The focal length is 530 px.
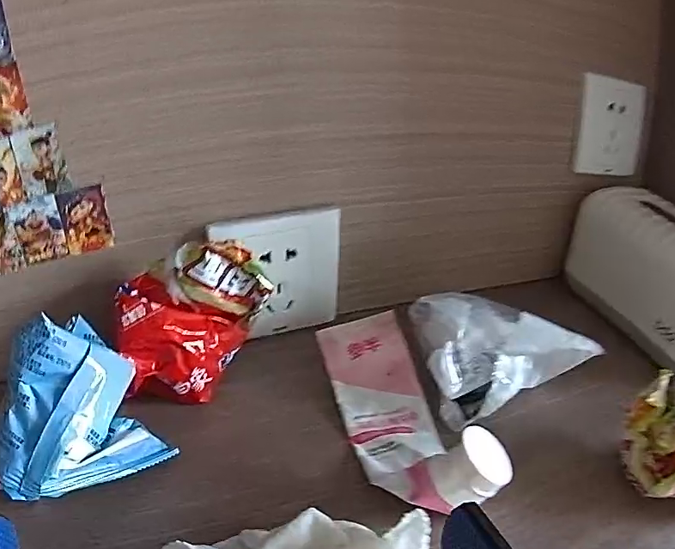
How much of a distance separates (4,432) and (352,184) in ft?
0.818

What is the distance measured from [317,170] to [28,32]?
187 millimetres

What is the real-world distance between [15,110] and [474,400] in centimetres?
29.6

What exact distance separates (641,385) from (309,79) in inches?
11.81

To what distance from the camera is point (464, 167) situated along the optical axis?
1.199 ft

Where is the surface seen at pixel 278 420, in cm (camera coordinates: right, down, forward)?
(-3.2, 8.1, 28.6)

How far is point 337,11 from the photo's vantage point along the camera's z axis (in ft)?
0.930

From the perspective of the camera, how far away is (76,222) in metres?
0.279

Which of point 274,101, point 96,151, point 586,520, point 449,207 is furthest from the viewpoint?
point 449,207

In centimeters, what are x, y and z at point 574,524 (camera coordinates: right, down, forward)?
(12.7, 11.8, 22.9)

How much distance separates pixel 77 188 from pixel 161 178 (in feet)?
0.158

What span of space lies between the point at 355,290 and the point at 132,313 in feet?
0.543

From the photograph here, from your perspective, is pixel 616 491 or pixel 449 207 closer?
pixel 616 491

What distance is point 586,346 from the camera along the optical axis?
28.8cm

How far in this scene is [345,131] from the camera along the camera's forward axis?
1.051ft

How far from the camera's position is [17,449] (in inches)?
7.58

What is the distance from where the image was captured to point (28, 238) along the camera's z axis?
270 millimetres

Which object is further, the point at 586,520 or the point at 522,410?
the point at 522,410

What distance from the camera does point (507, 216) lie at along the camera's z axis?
0.401 m

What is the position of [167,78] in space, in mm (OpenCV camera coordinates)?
(-87, -110, 265)

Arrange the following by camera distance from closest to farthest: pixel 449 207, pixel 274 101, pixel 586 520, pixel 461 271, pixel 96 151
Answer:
pixel 586 520 < pixel 96 151 < pixel 274 101 < pixel 449 207 < pixel 461 271

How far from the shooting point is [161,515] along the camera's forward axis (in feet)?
0.727

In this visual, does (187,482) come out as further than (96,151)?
No
